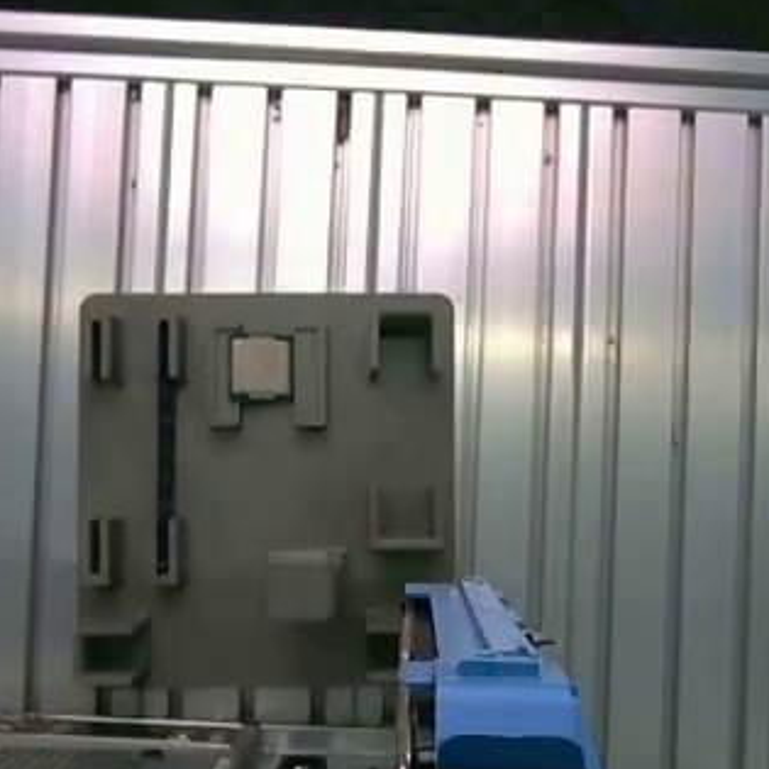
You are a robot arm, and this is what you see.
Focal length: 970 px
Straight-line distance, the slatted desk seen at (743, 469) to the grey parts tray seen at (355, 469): 22.2 centimetres.
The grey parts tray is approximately 20.6 centimetres in width.
